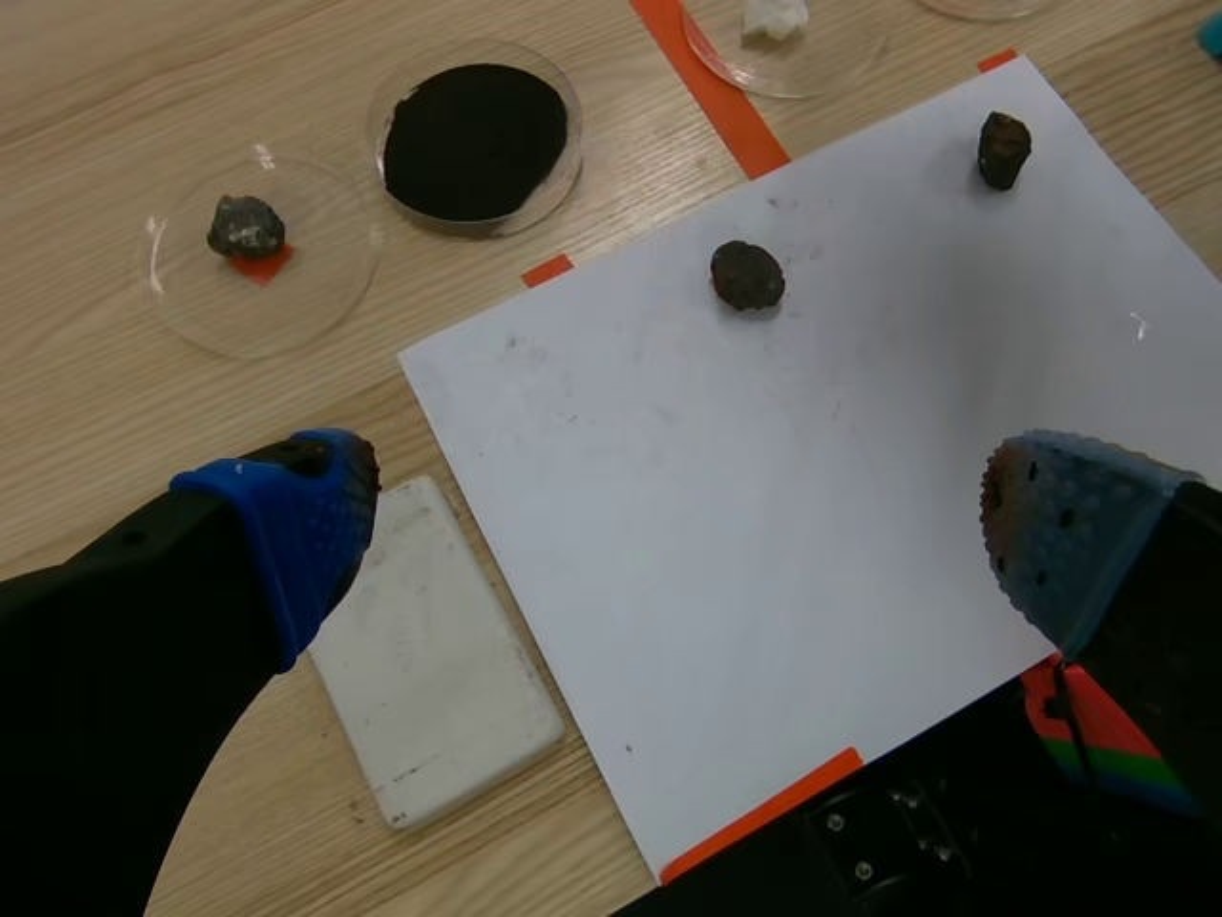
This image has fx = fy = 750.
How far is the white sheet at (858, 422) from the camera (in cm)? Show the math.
Physical span ≈ 21.1 cm
Edges: (742, 186), (990, 688)
Span in pixels = √((990 − 742)² + (688 − 186)²) = 560 px
Distance from the camera = focal length × physical span / span in pixels = 750 × 21.1 / 560 = 28.3 cm
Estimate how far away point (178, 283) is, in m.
0.298
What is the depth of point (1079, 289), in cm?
29.1
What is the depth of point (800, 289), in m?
0.293
